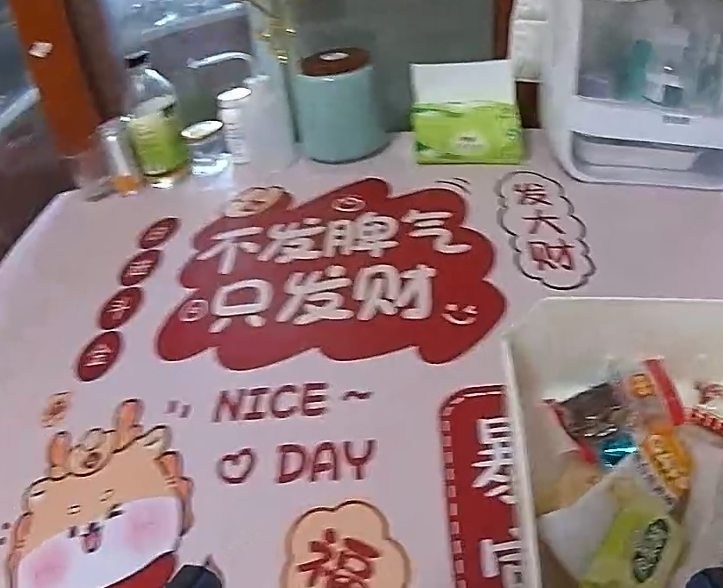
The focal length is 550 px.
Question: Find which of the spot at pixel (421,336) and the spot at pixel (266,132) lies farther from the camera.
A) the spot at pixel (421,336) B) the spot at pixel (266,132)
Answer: B

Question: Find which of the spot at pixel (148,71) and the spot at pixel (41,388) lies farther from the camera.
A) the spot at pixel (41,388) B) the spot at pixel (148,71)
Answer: B

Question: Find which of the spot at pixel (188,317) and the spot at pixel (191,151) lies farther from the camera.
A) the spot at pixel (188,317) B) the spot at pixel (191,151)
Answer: B

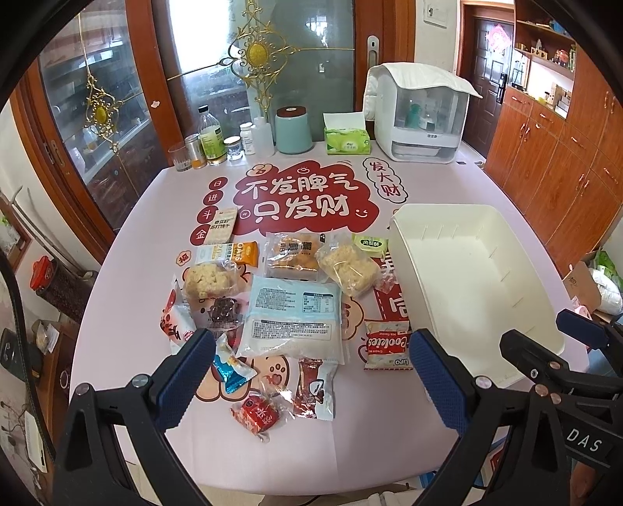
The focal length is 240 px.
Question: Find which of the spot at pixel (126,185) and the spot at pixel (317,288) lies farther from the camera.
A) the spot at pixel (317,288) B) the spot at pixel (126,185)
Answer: B

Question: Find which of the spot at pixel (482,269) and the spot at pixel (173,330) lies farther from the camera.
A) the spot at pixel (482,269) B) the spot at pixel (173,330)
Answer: A

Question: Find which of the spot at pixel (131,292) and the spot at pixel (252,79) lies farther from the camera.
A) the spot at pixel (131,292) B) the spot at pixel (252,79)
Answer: B

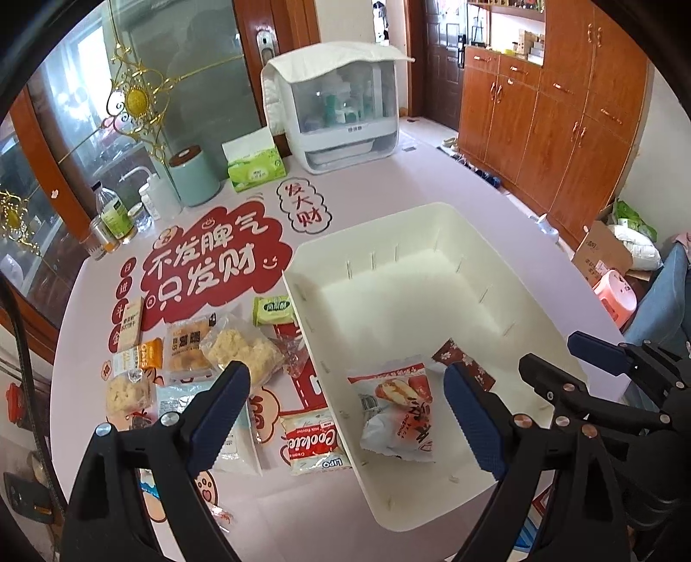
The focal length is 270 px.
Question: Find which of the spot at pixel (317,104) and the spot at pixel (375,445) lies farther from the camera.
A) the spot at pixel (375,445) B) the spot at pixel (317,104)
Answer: B

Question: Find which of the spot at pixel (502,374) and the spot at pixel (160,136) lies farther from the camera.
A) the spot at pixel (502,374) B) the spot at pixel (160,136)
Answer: B

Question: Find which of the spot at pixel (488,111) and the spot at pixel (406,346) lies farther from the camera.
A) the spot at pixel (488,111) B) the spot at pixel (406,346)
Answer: A

